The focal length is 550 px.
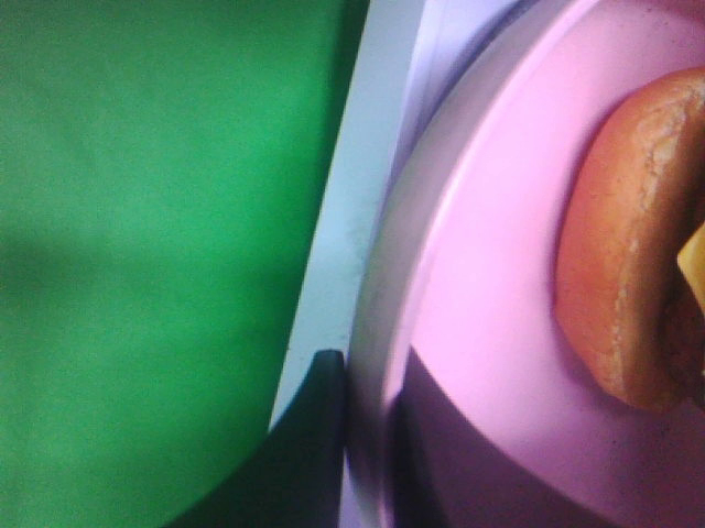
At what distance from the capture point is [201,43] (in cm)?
16.3

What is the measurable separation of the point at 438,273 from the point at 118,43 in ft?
0.345

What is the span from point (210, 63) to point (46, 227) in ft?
0.216

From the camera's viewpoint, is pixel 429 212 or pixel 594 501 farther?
pixel 594 501

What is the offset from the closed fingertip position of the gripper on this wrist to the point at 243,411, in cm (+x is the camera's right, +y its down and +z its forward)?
(-3.7, 2.6, 6.8)

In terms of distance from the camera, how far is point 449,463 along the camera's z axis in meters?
0.076

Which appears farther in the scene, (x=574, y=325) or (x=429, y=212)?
(x=574, y=325)

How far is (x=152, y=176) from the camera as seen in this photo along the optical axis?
15.9 centimetres

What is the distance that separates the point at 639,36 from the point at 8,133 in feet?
0.513

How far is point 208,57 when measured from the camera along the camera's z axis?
16.5cm

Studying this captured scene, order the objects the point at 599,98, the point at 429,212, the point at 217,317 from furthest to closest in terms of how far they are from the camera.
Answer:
1. the point at 217,317
2. the point at 599,98
3. the point at 429,212

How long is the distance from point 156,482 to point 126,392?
3.3 centimetres

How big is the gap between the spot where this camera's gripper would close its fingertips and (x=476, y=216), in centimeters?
4.9

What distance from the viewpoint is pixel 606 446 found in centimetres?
16.6

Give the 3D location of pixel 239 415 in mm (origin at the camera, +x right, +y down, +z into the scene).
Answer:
(-39, 58, 188)

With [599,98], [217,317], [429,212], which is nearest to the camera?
[429,212]

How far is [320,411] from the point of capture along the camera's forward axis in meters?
0.088

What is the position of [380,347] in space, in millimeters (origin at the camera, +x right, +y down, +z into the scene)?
(5, 18, 95)

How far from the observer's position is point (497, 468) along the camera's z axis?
75mm

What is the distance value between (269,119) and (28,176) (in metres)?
0.072

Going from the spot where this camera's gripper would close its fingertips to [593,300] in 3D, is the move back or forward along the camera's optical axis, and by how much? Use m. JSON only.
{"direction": "forward", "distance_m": 0.029}

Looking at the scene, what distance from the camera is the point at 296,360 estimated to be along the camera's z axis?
0.166 meters

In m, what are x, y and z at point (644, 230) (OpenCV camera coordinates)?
(0.075, -0.003, 0.142)

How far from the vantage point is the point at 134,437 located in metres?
0.165

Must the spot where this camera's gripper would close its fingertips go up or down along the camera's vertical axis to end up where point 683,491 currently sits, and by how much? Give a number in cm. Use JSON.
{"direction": "down", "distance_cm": 4.7}

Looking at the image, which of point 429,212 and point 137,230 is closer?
point 429,212

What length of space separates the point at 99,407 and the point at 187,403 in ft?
0.088
